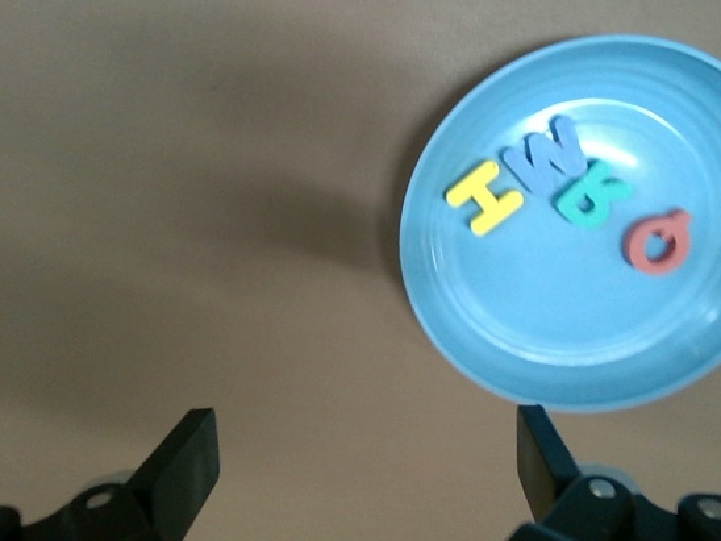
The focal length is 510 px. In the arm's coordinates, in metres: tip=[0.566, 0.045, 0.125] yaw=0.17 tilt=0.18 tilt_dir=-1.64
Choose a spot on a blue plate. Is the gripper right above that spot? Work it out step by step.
Blue plate: at (532, 296)
Going straight down, the gripper lands at: (389, 267)
Offset right in the picture ≈ 0.080 m
Offset up in the picture ≈ -0.017 m
Picture right, in the arm's axes = (cos(yaw), sin(yaw)) = (cos(0.17), sin(0.17)) = (0.986, 0.169)
Picture up, in the arm's axes = (-sin(yaw), cos(yaw)) = (-0.169, 0.986)
Move = offset right * picture right + offset up * picture up = 0.080 * (0.986, 0.169) + (-0.017) * (-0.169, 0.986) = (0.082, -0.003) m
New position = tip + move = (0.566, 0.045) + (0.082, -0.003) = (0.648, 0.042) m
Length of the move = sqrt(0.082^2 + (-0.003)^2) = 0.082 m
Lined up (within 0.02 m)? 0.082 >= 0.02, so no
